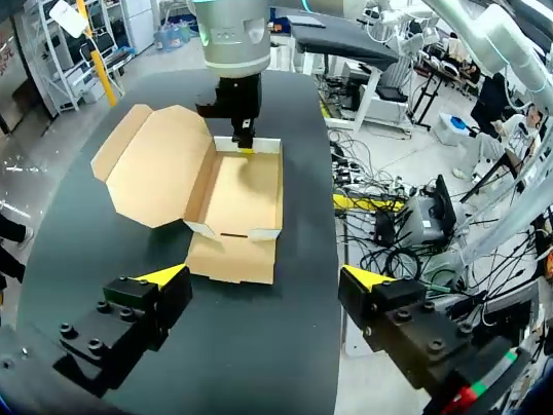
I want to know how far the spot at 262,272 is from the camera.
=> About 12.3 inches
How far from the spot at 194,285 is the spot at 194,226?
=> About 3.6 inches
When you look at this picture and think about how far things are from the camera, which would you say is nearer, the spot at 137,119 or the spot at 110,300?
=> The spot at 110,300
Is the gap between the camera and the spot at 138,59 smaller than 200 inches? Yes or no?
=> Yes
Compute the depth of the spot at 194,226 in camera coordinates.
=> About 12.5 inches
